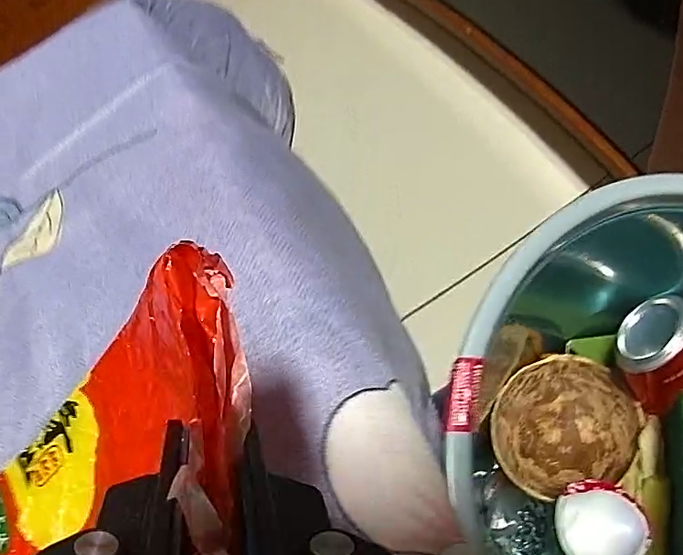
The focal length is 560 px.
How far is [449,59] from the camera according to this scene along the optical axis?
0.880 metres

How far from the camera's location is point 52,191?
265 millimetres

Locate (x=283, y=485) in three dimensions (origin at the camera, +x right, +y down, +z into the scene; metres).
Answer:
(-0.009, 0.037, 0.096)

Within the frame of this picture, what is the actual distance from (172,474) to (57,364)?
15.0 cm

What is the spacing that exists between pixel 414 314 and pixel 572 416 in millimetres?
386

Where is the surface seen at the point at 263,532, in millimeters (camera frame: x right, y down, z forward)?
(-11, 41, 83)

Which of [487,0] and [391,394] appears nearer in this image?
[391,394]

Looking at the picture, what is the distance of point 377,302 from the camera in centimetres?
21.8

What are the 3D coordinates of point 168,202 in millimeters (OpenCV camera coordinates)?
(-75, -34, 237)

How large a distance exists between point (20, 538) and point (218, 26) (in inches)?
15.54

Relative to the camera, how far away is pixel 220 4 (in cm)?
112.3

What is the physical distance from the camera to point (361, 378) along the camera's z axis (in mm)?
186

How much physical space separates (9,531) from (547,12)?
664 mm

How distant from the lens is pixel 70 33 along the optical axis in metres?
0.339

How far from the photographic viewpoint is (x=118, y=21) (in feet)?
1.067

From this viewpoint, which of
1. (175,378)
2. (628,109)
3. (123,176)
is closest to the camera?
(175,378)

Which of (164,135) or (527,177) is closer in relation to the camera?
(164,135)

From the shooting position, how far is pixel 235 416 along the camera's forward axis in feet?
0.374

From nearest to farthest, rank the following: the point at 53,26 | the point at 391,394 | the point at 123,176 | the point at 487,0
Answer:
the point at 391,394 < the point at 123,176 < the point at 487,0 < the point at 53,26

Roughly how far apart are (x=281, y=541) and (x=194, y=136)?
8.28 inches

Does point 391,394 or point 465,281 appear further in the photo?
point 465,281

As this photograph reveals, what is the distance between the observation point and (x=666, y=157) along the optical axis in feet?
1.646

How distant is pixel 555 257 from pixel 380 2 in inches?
35.08
